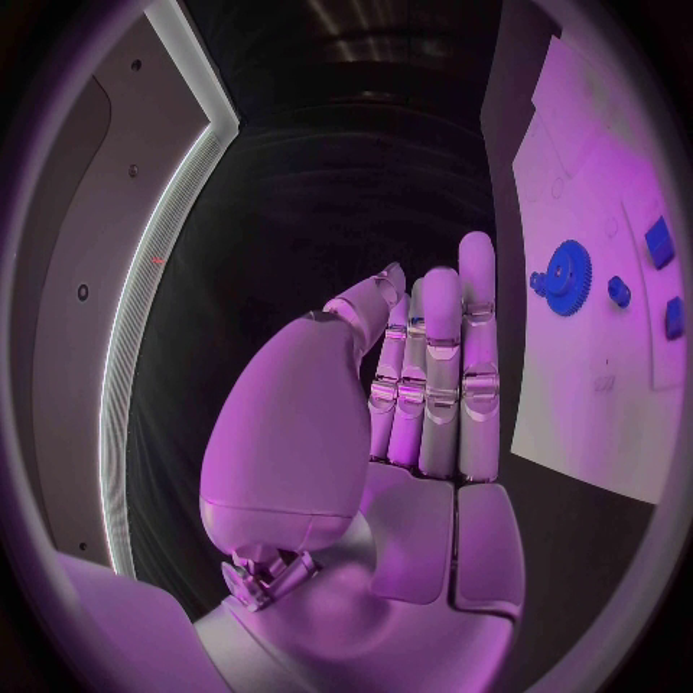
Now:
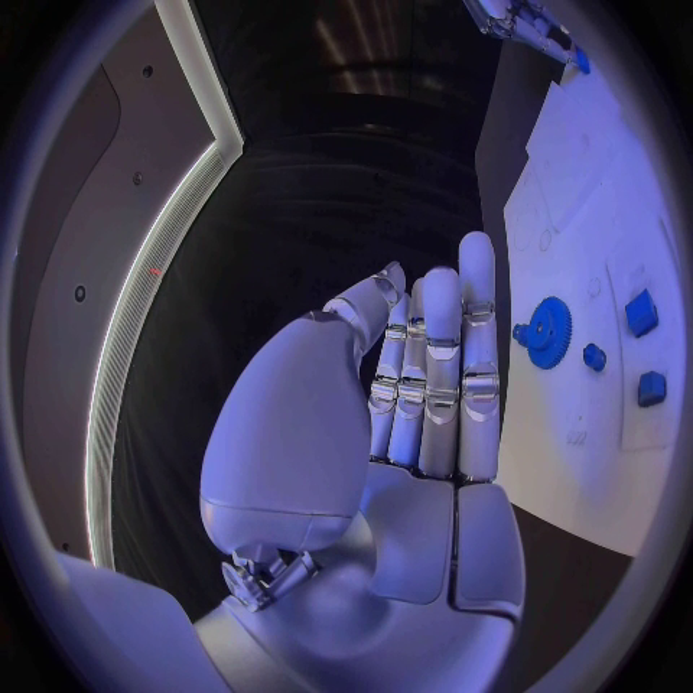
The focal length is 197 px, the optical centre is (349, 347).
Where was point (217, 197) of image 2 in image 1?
[215, 180]
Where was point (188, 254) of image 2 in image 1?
[189, 240]
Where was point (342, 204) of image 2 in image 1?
[344, 172]
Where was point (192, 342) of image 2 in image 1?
[198, 326]
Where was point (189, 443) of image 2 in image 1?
[200, 427]
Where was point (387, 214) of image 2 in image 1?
[391, 179]
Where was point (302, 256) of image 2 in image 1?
[305, 227]
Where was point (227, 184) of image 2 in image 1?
[224, 166]
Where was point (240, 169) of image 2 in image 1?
[237, 149]
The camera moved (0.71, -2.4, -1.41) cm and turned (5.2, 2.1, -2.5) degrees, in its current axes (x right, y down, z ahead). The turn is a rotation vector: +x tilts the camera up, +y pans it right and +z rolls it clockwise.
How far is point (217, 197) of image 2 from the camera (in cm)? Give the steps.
Same point in image 1: (215, 180)
Lens distortion: too large to triangulate
Estimated depth: about 96.9 cm
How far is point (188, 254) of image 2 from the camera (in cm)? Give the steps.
Same point in image 1: (189, 240)
Lens distortion: too large to triangulate
Estimated depth: about 87.2 cm
